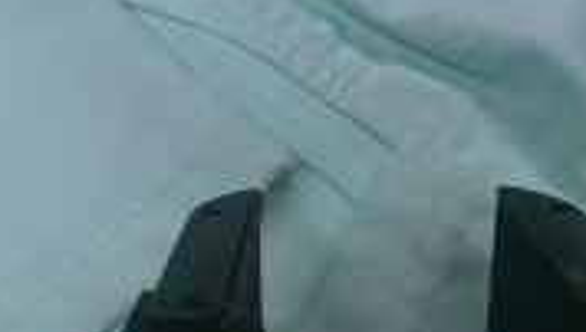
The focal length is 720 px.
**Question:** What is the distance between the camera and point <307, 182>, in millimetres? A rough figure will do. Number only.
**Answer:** 124

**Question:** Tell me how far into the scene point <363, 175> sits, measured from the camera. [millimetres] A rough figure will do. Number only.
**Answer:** 124

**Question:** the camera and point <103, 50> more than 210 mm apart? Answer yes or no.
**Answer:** no

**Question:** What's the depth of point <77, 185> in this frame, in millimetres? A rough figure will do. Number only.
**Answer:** 126

